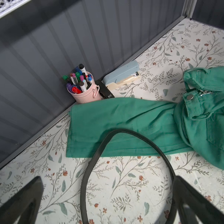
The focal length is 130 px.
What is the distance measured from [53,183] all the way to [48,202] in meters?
0.048

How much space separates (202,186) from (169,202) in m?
0.091

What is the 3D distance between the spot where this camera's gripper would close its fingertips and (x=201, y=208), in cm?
5.8

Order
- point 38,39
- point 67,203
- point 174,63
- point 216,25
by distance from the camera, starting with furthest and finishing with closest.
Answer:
point 216,25, point 174,63, point 67,203, point 38,39

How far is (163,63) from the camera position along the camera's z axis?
0.533 meters

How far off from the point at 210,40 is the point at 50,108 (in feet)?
2.322

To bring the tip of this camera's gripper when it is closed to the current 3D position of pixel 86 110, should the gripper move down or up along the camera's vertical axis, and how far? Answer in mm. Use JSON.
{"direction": "up", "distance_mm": 54}

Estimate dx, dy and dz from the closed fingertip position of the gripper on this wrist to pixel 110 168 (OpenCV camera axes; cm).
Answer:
(0.1, 11.0, 28.9)

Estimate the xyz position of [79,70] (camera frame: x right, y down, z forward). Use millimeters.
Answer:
(-105, -127, 403)

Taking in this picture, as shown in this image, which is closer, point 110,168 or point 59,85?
point 110,168

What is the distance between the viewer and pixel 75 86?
1.253ft

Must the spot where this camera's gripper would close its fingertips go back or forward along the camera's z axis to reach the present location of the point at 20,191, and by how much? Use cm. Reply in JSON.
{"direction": "back", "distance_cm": 2.0}

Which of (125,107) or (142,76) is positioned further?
(142,76)

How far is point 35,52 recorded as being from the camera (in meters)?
0.343

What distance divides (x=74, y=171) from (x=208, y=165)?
1.261 feet

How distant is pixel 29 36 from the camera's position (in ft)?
1.028

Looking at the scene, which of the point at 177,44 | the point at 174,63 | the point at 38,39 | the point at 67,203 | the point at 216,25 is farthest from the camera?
the point at 216,25

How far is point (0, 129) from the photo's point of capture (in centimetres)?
40.5

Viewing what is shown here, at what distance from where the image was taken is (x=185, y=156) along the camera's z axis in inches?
14.39

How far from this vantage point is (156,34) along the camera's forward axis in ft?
2.097

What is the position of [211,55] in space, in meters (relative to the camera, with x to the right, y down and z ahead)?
(0.387, -0.205, 0.508)

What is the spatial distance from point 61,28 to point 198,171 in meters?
0.526

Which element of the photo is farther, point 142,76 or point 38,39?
point 142,76

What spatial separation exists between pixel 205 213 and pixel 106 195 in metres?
0.343

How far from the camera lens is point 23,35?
30.6 cm

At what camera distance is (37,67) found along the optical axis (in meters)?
0.371

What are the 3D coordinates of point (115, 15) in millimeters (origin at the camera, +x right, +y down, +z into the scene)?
(9, -312, 434)
